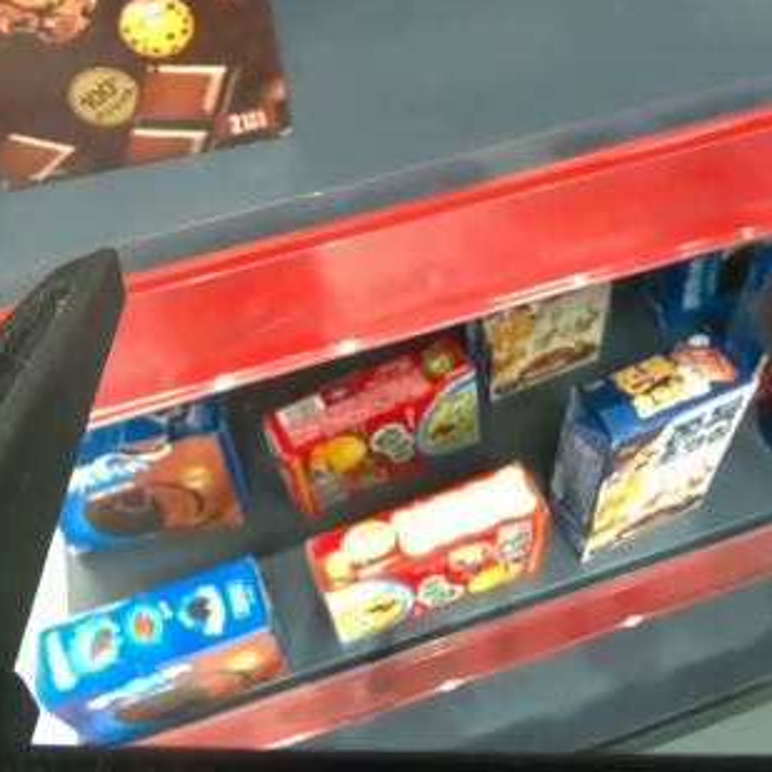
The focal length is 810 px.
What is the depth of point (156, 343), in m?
0.25
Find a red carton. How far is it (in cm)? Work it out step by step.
Pixel: (450, 545)
Edge pixels: (323, 593), (548, 510)
Size in pixels = sqrt((548 - 323)^2 + (593 - 510)^2) = 240 px
True size: about 16.3 cm
Distance from the camera = focal length * true size / size in pixels = 810 * 16.3 / 240 = 55.0 cm
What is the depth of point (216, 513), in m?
0.64
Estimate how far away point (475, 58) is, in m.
0.29
